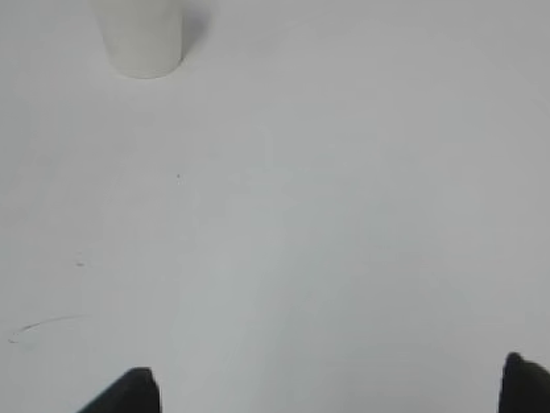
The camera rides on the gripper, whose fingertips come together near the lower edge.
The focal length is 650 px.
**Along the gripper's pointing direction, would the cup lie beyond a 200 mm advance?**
Yes

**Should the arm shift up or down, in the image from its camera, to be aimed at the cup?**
up

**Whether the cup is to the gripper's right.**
No

